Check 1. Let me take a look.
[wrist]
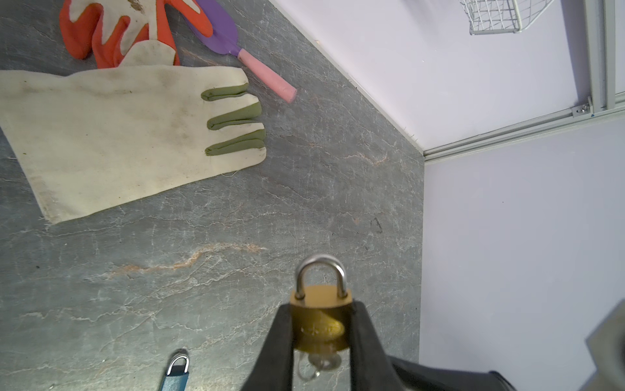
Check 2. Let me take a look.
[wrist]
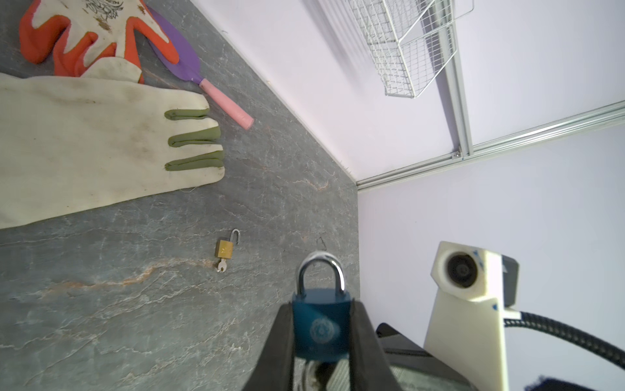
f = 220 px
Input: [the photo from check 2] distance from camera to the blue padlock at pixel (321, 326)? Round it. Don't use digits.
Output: eight centimetres
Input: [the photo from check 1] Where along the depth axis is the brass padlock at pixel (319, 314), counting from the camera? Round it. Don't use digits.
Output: eight centimetres
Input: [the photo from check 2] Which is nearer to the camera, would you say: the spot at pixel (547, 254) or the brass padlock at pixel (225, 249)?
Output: the brass padlock at pixel (225, 249)
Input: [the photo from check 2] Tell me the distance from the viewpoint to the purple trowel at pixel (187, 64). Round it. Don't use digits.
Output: thirty-six centimetres
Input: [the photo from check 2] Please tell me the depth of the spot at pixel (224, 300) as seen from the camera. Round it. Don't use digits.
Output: thirty-four centimetres
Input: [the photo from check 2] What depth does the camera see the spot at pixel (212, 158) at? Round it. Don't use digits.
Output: thirty-six centimetres
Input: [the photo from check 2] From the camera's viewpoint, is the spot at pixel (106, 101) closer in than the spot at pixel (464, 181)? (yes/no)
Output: yes
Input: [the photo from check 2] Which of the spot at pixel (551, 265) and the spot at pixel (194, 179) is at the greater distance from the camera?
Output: the spot at pixel (551, 265)
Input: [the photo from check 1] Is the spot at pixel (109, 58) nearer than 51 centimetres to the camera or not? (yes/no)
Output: yes
